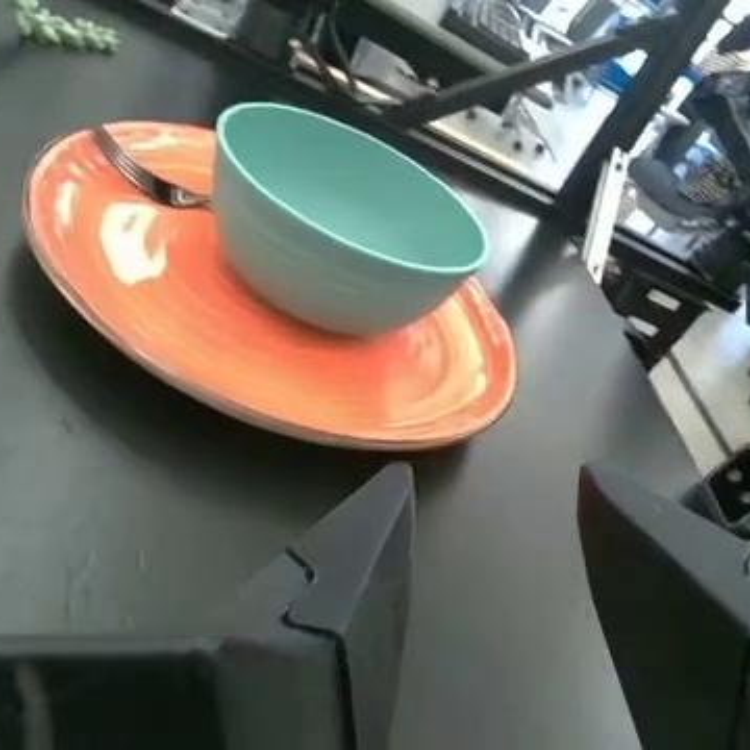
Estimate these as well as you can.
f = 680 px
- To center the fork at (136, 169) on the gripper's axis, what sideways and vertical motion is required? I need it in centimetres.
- Left: 17.6 centimetres, up: 3.9 centimetres.
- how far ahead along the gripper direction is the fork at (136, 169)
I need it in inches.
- Roughly 11.1 inches.
